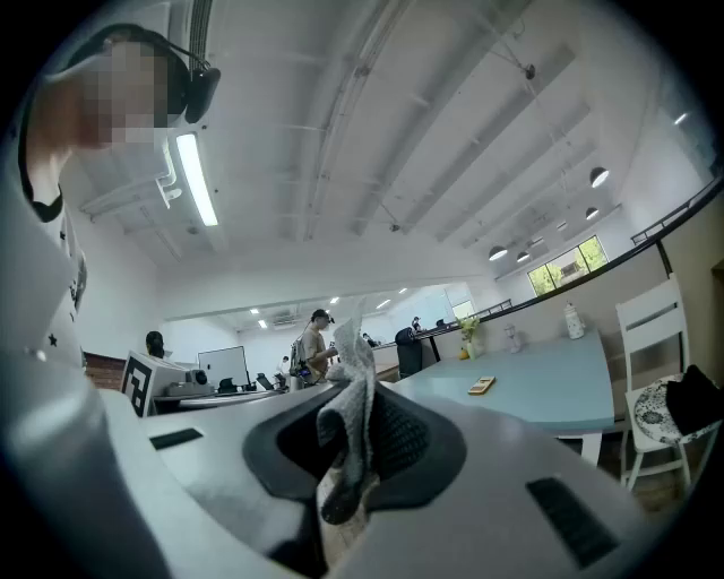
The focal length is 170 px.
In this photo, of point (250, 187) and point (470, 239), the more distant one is point (470, 239).
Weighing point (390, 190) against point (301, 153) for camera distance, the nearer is point (301, 153).
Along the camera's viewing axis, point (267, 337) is 5.50 m out.
